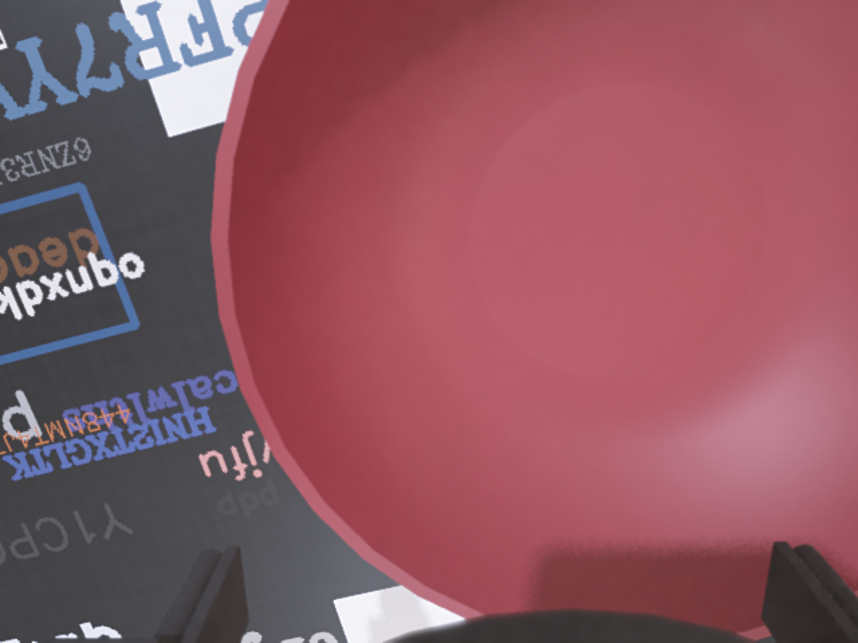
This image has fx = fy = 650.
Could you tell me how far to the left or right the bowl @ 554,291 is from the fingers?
It comes to 0.017 meters right.
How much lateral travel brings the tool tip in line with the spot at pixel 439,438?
Probably 0.011 meters left.
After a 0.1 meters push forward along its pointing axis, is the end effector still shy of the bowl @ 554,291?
No
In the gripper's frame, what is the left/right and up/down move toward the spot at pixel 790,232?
Slide 0.073 meters right and 0.049 meters up.
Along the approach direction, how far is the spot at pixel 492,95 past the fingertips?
About 0.064 meters along the axis.
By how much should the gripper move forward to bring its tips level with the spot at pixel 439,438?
Roughly 0.049 meters ahead of the tips.
